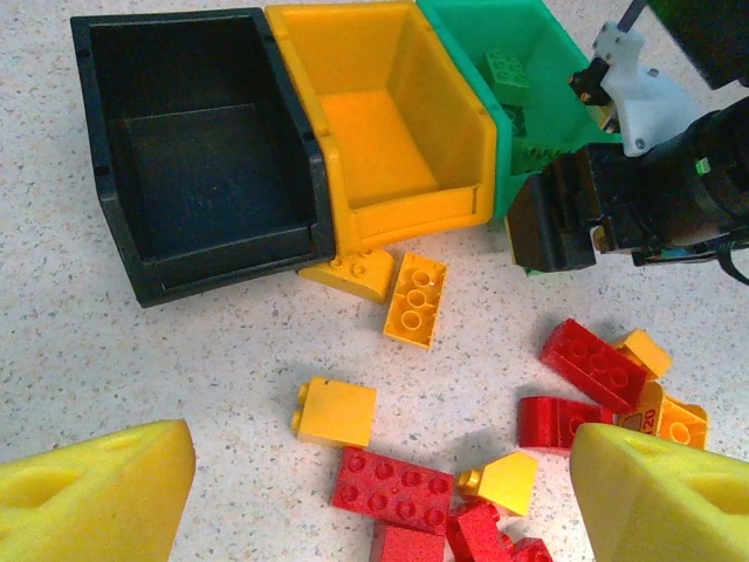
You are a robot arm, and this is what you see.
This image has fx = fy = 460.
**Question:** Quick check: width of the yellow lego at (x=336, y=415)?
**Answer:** Roughly 4.0 centimetres.

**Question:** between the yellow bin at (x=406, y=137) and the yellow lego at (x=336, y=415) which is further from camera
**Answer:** The yellow bin.

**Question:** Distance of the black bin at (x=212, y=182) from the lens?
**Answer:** Roughly 33.2 centimetres.

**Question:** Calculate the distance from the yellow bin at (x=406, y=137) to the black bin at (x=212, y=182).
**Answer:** Roughly 16.5 centimetres.

